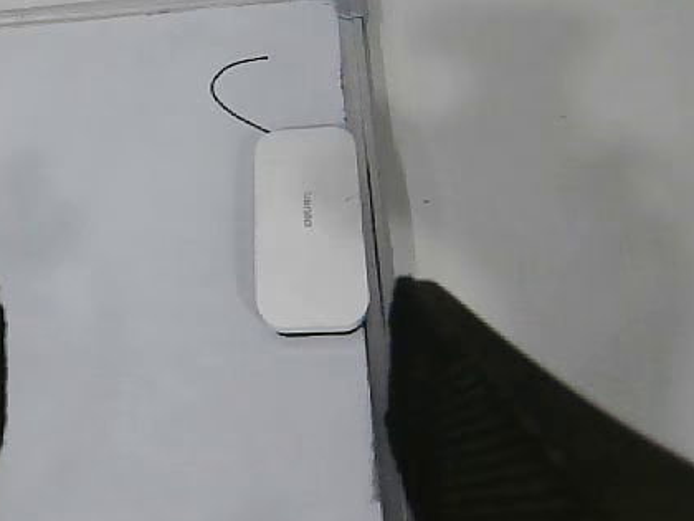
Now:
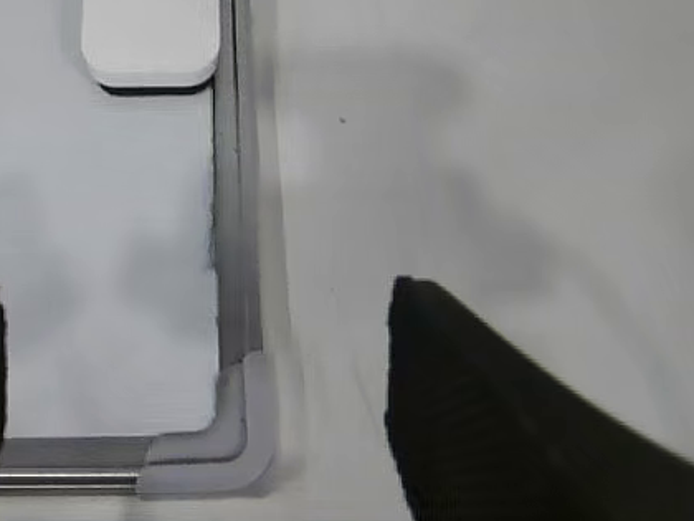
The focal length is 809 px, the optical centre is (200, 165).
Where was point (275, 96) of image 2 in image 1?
hidden
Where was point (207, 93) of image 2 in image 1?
[361, 332]
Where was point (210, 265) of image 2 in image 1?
[375, 496]
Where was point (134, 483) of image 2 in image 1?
out of view
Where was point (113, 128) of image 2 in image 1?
[285, 367]
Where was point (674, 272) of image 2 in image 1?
out of view
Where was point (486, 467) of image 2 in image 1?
on the gripper
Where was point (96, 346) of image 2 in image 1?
out of view
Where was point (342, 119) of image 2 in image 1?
hidden
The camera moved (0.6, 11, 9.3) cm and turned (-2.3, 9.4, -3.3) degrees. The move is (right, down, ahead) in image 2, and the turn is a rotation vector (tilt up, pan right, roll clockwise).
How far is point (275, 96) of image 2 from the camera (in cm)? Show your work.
Match in image 1: hidden, so can't triangulate
Depth ≈ 38.4 cm
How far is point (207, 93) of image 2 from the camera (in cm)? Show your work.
Match in image 1: (361, 332)
Lens distortion: small
With the camera's turn undone = (361, 332) rotated by (2.3, -9.4, 3.3) degrees = (217, 301)
Shift in y = 301 − 93 = 208 px
Pixels from centre = 301 − 165 = 136 px
Depth = (focal length × move down − pixels from centre × move ahead) ÷ shift = (809 × 11 − 136 × 9.3) ÷ 208 = (8899 − 1264.8) ÷ 208 = 7634.2 ÷ 208 = 36.7 cm
